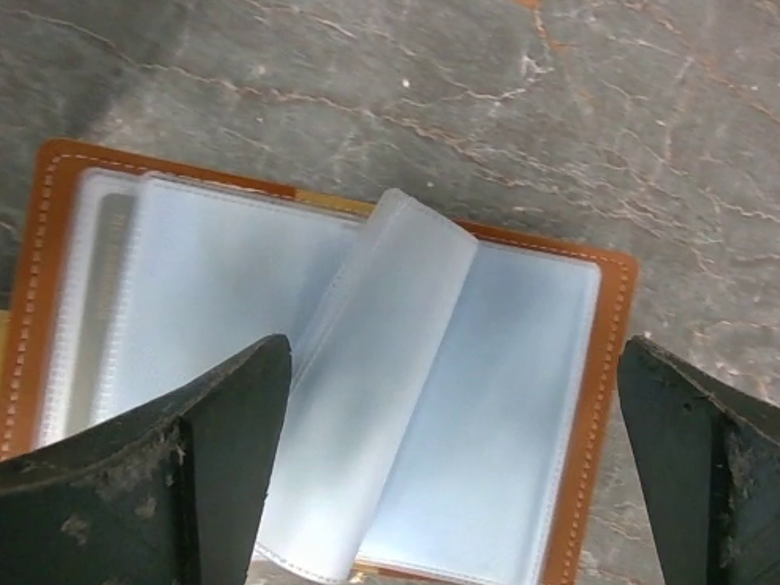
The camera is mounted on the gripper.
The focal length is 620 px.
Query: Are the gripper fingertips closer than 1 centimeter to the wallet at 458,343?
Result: No
